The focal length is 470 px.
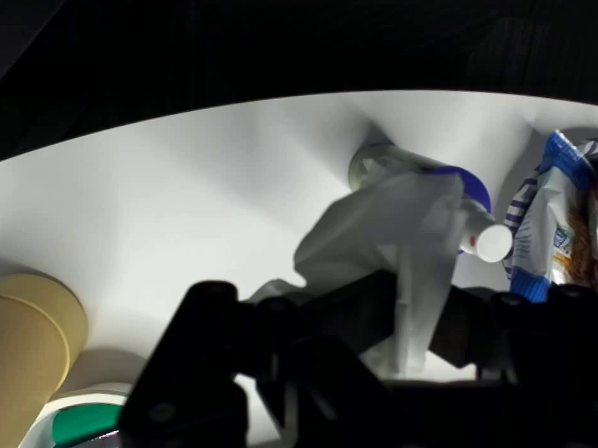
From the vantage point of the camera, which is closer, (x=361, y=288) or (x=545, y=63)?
(x=361, y=288)

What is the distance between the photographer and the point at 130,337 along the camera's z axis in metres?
0.399

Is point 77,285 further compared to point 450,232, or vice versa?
point 77,285

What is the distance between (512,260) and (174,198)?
26.9 cm

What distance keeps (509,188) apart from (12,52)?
405mm

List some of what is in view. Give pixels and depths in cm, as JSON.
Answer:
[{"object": "napkin", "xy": [375, 230], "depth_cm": 15.3}]

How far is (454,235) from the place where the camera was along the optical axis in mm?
150

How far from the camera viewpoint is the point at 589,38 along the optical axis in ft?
3.950

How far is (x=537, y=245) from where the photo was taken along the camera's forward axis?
1.102ft

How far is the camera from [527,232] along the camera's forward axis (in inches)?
13.58

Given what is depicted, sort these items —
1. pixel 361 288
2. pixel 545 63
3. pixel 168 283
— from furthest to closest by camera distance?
pixel 545 63
pixel 168 283
pixel 361 288

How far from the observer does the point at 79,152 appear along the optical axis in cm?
35.1

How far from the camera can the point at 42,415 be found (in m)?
0.344

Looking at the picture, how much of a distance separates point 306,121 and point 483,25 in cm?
99.5

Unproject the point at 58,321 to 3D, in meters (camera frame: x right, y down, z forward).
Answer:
(-0.177, 0.072, 0.342)

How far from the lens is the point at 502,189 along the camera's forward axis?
40.7 cm

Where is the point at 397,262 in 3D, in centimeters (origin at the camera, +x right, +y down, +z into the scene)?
(3.1, 1.2, 14.7)

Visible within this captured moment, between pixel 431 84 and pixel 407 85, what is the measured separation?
6.3 cm
